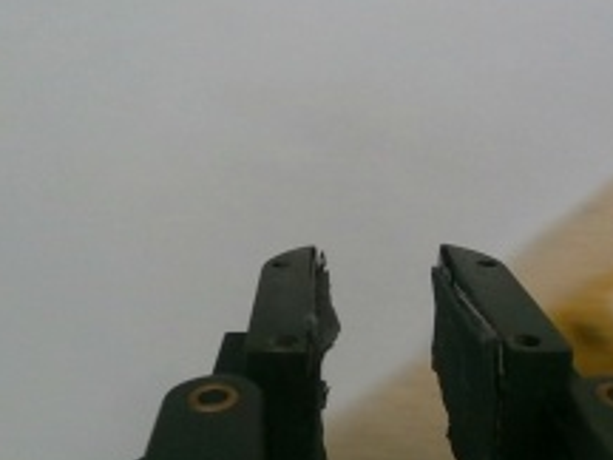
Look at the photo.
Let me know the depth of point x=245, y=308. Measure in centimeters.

That's 17.3 cm.

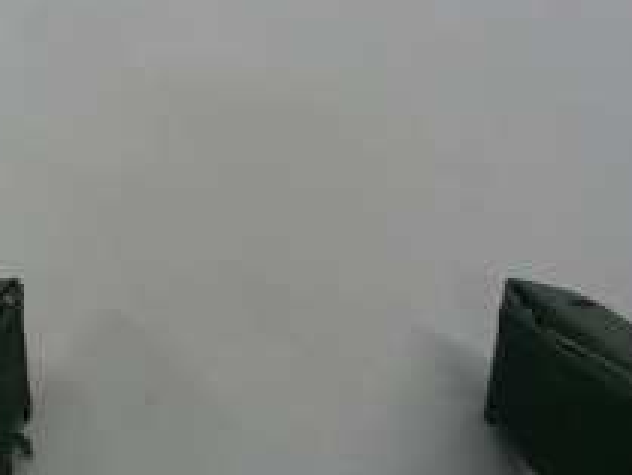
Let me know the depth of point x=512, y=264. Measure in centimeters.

That's 12.6 cm.

